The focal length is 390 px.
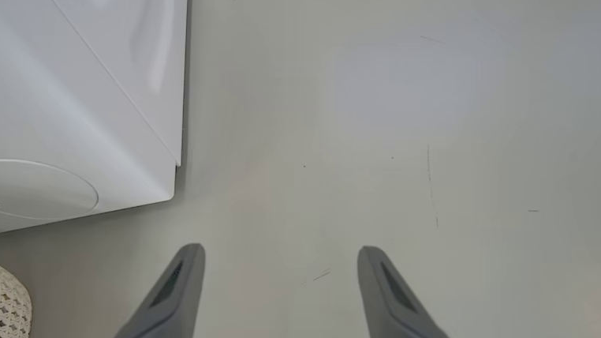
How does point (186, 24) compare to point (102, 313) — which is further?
point (186, 24)

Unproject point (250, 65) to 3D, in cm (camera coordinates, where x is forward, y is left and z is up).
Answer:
(45.4, 5.9, 11.8)

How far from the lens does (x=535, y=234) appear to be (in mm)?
307

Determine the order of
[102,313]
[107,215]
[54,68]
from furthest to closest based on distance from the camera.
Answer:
[107,215], [102,313], [54,68]

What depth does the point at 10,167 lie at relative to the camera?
0.276 meters

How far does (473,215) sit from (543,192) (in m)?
0.057

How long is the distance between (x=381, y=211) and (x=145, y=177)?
200mm

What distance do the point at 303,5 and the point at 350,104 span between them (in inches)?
6.64

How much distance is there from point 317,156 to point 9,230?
1.035 ft

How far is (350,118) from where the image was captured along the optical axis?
1.286ft

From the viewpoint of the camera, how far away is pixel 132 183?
32.1 cm

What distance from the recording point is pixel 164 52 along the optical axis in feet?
1.314

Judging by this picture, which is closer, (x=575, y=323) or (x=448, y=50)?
(x=575, y=323)

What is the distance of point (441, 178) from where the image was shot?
0.343 metres

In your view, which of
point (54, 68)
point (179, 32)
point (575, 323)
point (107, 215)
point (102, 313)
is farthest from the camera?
point (179, 32)

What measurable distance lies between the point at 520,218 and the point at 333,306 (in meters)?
0.160

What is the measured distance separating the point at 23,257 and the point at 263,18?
0.384 metres

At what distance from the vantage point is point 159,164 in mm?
339

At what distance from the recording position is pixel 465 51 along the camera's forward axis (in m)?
0.409

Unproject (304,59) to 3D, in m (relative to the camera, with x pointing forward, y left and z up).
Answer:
(0.444, -0.003, 0.121)

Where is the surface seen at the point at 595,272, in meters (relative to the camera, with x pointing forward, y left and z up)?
(0.286, -0.209, -0.073)

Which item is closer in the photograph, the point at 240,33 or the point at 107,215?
the point at 107,215

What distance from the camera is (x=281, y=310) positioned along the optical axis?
308mm
